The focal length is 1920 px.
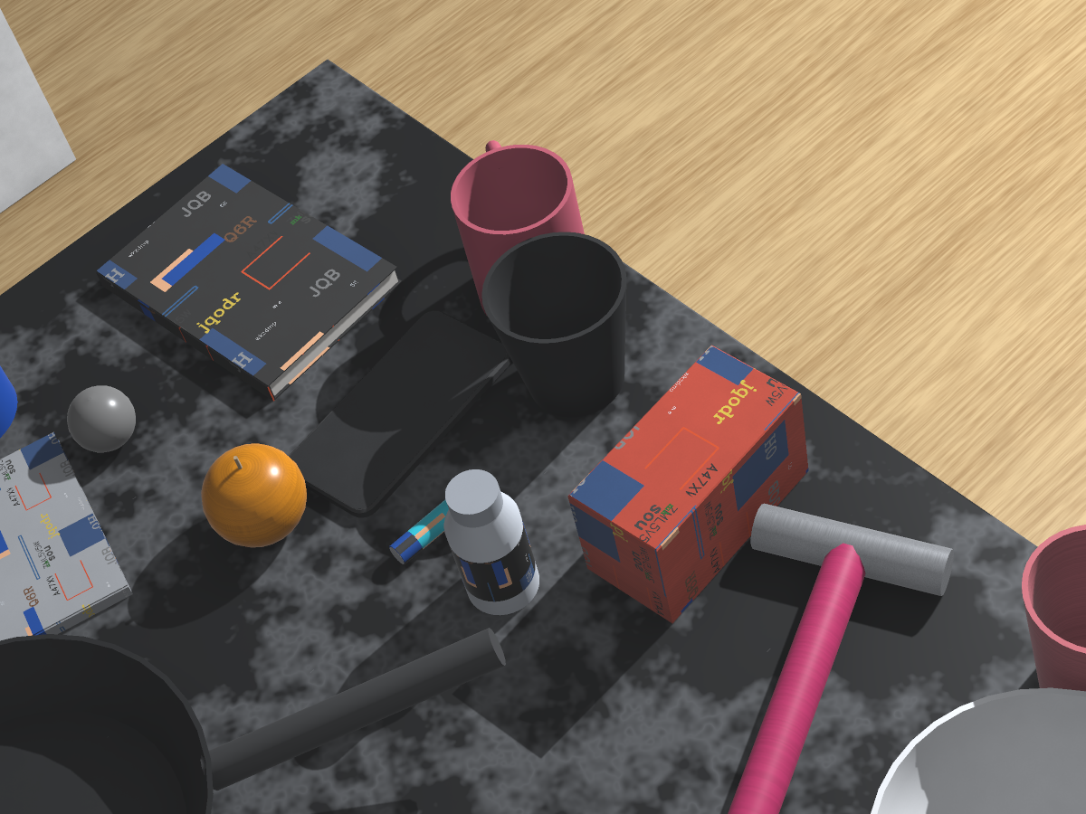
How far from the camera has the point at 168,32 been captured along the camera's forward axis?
2.869 m

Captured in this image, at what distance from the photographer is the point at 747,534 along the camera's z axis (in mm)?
1110

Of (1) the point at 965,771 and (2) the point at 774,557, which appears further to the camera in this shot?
(2) the point at 774,557

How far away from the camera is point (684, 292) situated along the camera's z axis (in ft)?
7.836

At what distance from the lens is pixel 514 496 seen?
1.160m

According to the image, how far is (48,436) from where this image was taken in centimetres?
123.9

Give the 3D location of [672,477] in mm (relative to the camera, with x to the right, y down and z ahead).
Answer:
(71, 39, 1055)

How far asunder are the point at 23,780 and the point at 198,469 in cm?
22.6

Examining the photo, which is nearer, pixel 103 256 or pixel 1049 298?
pixel 103 256

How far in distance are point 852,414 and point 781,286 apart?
21.9cm

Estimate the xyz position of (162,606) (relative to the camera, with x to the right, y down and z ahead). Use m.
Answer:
(-0.229, 0.120, 1.154)

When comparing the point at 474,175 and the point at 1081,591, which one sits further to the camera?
the point at 474,175

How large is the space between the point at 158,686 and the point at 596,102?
5.505 feet

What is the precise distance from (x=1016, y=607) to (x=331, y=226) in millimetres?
541

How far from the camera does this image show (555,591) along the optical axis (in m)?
1.114

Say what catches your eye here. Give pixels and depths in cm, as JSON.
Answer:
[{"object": "ball", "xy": [100, 419], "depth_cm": 120.3}, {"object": "hammer", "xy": [822, 629], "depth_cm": 104.0}]

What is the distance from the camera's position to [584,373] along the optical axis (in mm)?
1147

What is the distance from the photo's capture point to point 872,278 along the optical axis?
2.352m
